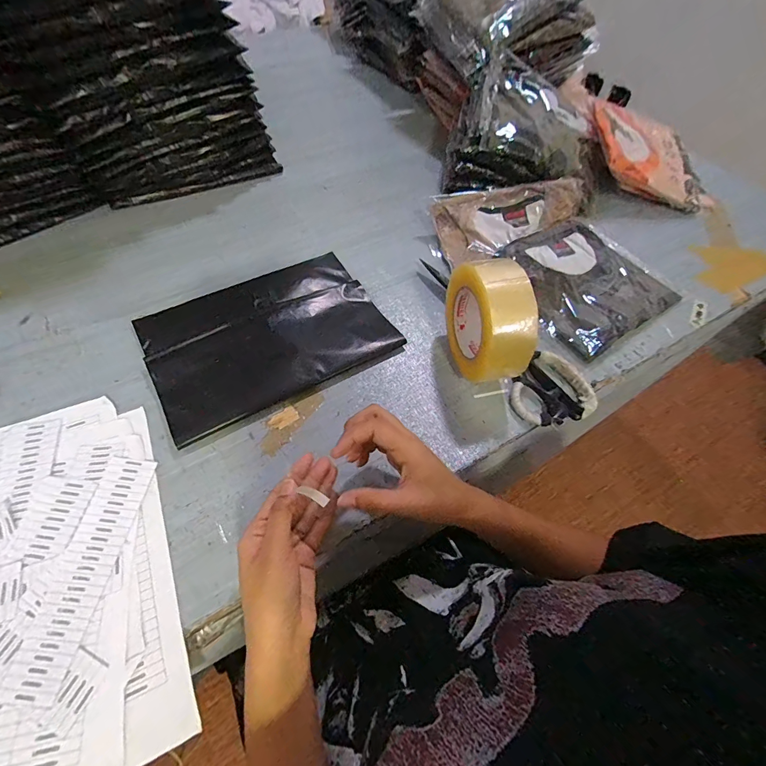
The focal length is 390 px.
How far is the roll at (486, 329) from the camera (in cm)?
41.9
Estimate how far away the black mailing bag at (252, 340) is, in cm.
47.7
